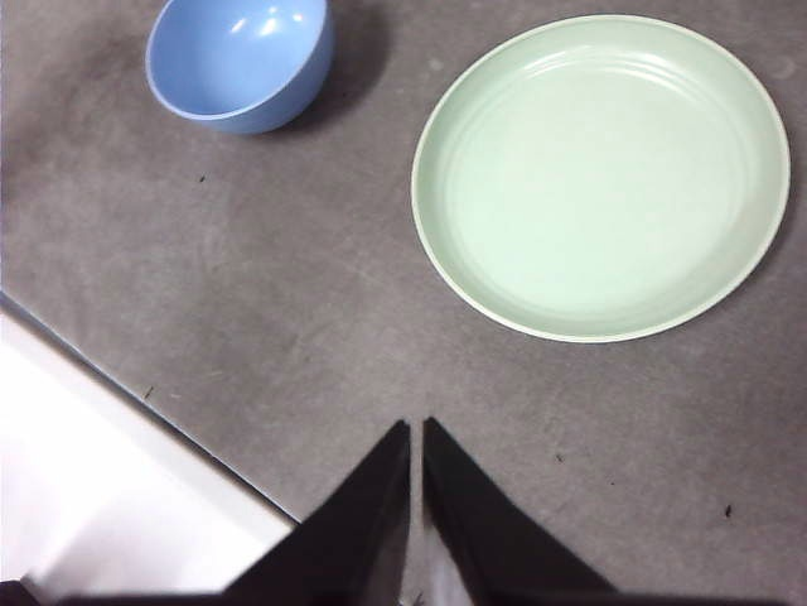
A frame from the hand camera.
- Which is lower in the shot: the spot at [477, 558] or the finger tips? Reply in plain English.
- The spot at [477, 558] is lower in the shot.
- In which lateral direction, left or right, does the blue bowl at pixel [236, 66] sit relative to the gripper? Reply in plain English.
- I'd say left.
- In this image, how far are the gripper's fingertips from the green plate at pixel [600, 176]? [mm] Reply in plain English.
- Roughly 266 mm.
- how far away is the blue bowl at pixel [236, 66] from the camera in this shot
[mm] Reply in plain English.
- It's roughly 434 mm from the lens.
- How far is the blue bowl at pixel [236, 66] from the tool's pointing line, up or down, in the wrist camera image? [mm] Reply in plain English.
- Roughly 81 mm up.
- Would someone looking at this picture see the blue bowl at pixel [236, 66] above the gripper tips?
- Yes.
